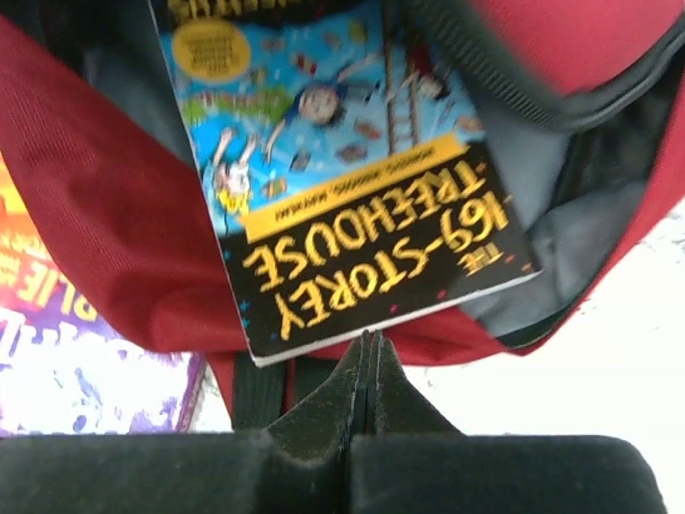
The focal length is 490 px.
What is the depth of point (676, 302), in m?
0.248
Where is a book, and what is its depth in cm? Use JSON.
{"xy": [360, 212], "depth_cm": 20.5}
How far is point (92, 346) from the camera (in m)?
0.239
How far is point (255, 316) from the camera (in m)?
0.185
